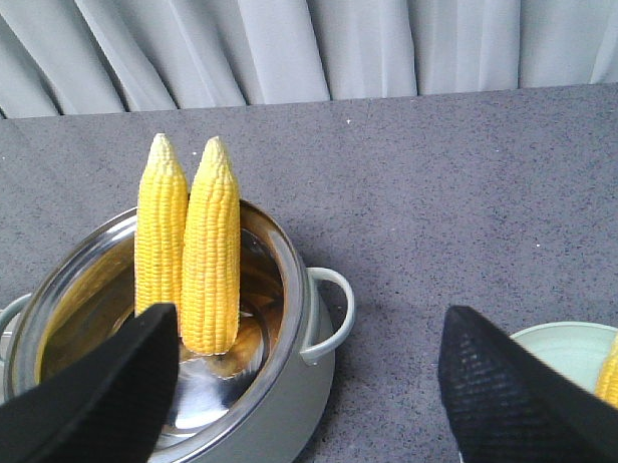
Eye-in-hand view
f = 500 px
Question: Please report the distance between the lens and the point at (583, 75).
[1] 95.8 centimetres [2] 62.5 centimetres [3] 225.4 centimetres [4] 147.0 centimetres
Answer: 2

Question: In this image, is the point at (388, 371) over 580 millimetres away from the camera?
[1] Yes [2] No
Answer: 2

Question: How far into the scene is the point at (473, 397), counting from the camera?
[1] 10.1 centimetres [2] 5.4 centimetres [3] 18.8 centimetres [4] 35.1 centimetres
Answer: 1

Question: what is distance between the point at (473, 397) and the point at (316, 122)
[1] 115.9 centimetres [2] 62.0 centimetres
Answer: 2

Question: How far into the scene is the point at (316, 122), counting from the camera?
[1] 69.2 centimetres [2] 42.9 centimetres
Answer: 1

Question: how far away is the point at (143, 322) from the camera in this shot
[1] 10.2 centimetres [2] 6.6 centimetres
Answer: 1

